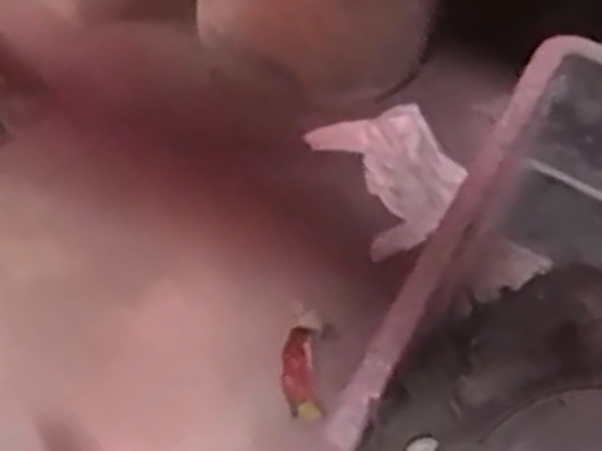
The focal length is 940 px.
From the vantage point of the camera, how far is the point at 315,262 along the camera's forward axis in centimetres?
88.3

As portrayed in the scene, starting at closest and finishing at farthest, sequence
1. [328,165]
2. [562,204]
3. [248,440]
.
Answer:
[248,440]
[562,204]
[328,165]

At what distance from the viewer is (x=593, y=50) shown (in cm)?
75.5

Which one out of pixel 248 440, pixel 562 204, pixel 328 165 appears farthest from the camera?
pixel 328 165

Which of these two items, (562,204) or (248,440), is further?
(562,204)

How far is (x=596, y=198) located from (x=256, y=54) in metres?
0.35

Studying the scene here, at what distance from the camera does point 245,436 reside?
0.76 meters

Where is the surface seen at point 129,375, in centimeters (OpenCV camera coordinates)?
(-14.5, 12.5, 78.6)

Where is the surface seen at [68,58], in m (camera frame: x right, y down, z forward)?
(-0.250, -0.180, 0.984)

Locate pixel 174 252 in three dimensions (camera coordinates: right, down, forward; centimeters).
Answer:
(-12.0, 2.6, 88.5)

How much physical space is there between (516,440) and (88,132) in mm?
660

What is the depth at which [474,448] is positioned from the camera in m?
0.39

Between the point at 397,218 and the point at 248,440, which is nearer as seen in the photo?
the point at 248,440

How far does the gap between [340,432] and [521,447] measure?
172 mm

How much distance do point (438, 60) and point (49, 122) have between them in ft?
1.40

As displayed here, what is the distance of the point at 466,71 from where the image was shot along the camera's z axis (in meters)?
1.02

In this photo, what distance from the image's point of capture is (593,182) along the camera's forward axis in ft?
2.73

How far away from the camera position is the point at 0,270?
82.5 centimetres

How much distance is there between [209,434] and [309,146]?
0.34 m

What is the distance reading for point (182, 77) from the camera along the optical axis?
1.00 meters

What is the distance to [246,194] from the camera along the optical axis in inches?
36.66

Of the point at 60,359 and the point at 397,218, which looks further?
the point at 397,218

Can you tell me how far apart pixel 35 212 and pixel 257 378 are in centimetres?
26.9
